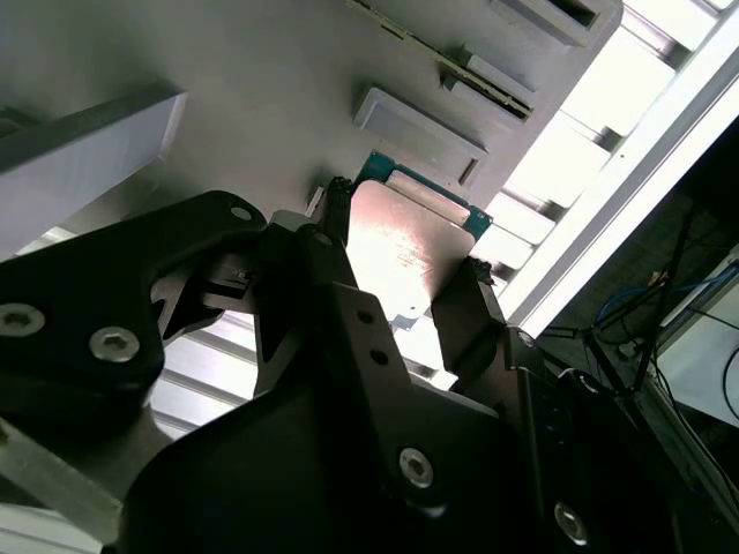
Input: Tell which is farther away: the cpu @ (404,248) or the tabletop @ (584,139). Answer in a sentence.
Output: I think the tabletop.
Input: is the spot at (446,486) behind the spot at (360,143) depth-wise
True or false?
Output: False.
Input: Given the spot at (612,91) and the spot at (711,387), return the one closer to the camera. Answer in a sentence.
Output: It looks like the spot at (612,91) is nearer.
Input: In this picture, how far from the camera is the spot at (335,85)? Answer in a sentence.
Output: I'd say 19.1 centimetres.
